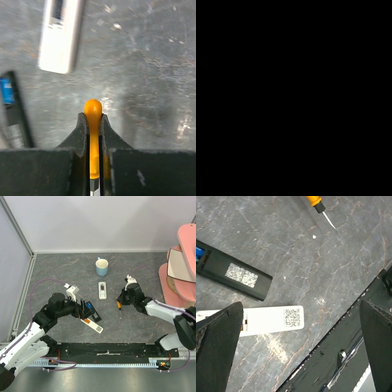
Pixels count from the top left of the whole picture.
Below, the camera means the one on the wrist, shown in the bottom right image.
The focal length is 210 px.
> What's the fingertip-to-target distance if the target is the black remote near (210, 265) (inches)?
6.2 inches
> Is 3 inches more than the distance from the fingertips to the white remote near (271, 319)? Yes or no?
No
